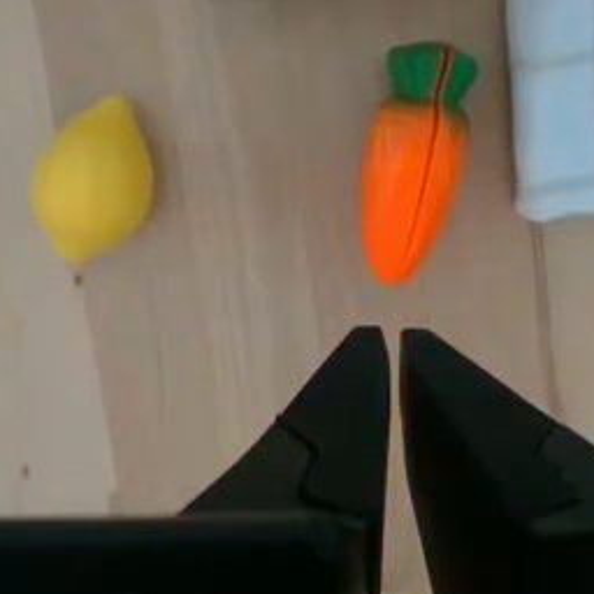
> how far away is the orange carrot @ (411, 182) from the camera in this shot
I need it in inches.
I'd estimate 10.7 inches.
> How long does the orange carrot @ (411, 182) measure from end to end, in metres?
Roughly 0.089 metres.
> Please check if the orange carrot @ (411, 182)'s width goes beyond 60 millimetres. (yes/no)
no
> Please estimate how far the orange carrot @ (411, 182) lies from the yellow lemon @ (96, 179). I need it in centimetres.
Around 11.1 centimetres, point to point.
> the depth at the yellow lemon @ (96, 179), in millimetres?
Its depth is about 262 millimetres.
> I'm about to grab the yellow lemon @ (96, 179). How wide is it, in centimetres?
My estimate is 4.7 centimetres.
